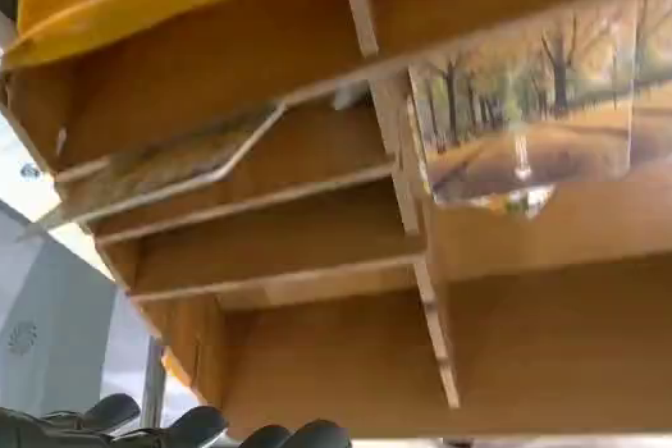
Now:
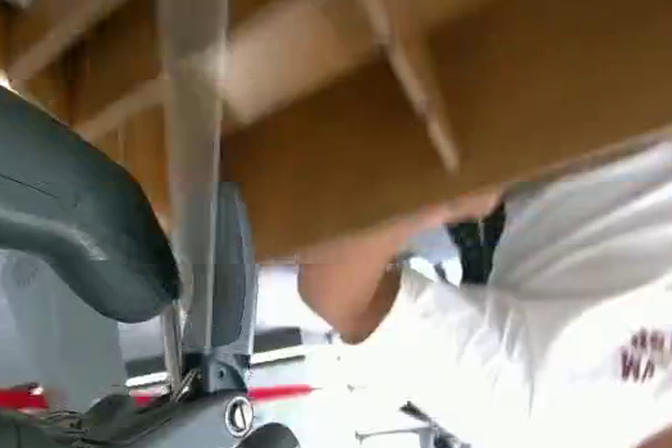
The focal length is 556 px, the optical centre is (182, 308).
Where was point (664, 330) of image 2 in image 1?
out of view
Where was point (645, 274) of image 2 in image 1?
out of view
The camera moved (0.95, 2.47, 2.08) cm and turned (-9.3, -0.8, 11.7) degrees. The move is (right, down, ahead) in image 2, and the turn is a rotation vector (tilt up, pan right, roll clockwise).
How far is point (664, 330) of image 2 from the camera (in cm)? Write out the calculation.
In image 1: out of view, so can't triangulate
Estimated depth ≈ 65.2 cm
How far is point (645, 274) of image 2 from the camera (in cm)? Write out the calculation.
In image 1: out of view, so can't triangulate
Estimated depth ≈ 65.1 cm
